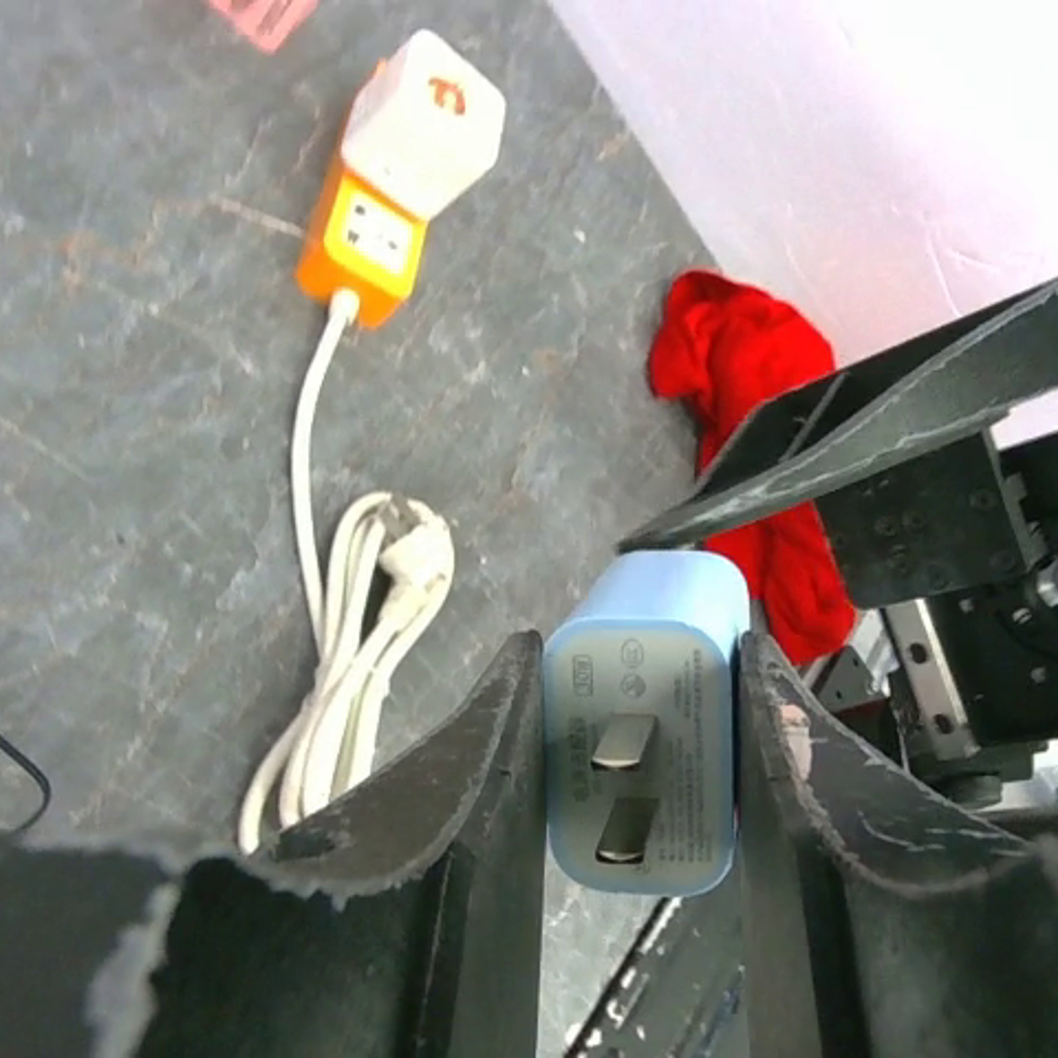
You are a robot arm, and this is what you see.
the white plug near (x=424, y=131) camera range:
45.0 centimeters
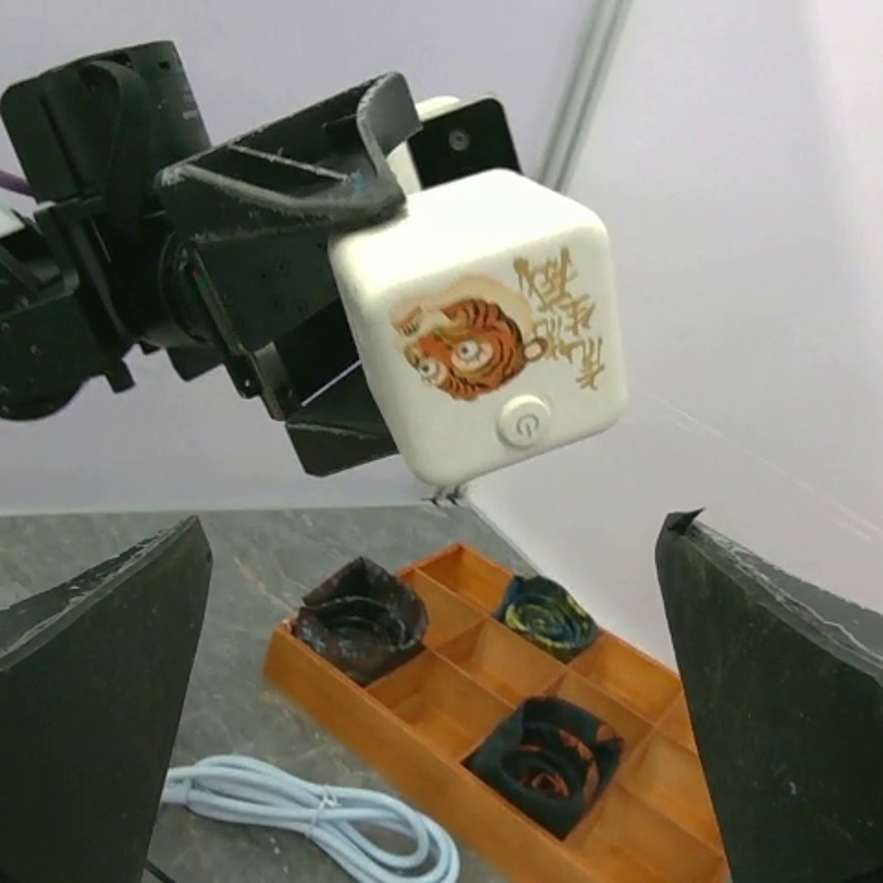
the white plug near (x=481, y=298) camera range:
15.8 centimeters
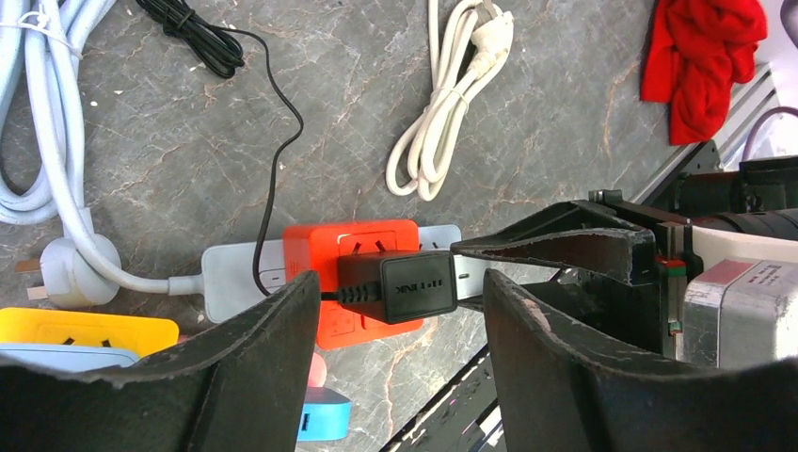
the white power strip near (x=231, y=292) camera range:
22.8 centimeters
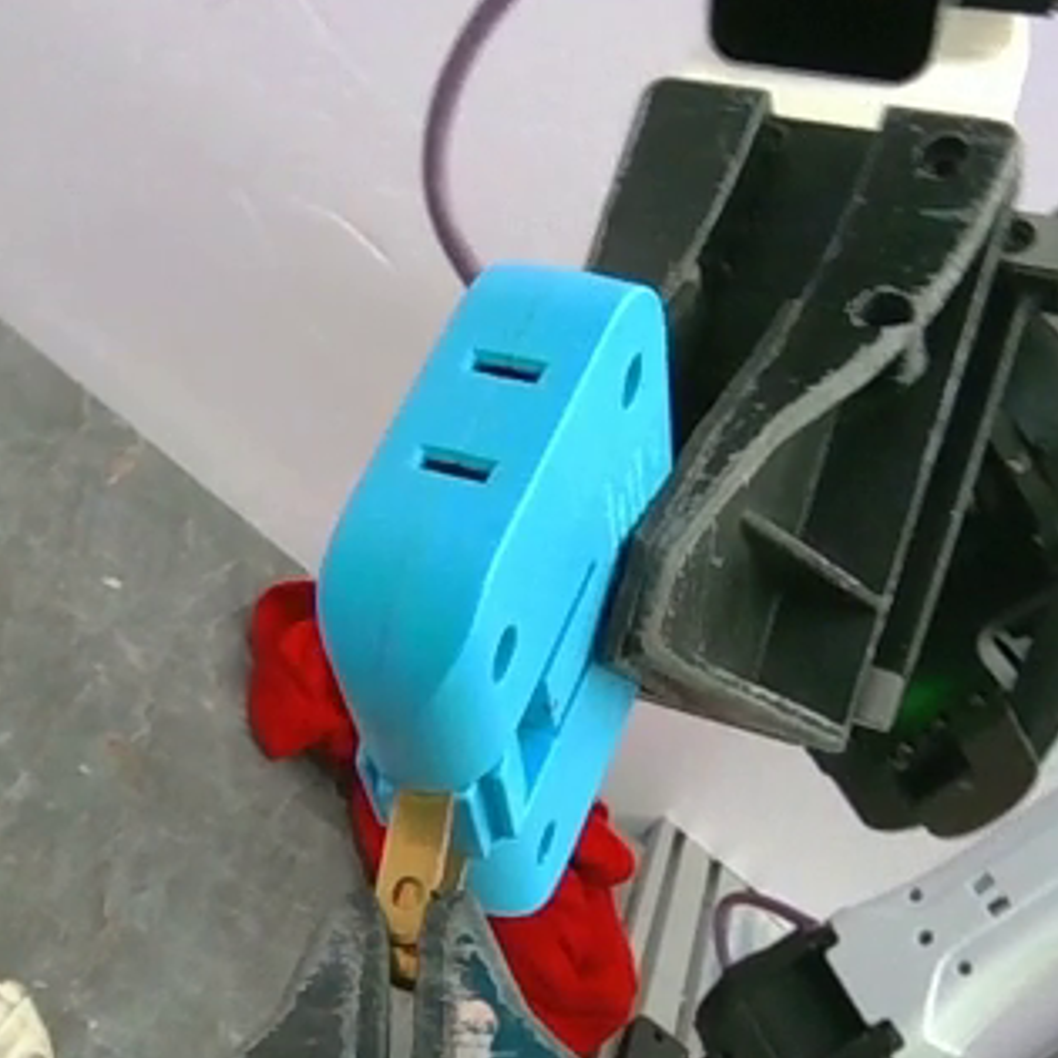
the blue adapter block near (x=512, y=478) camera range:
13.8 centimeters
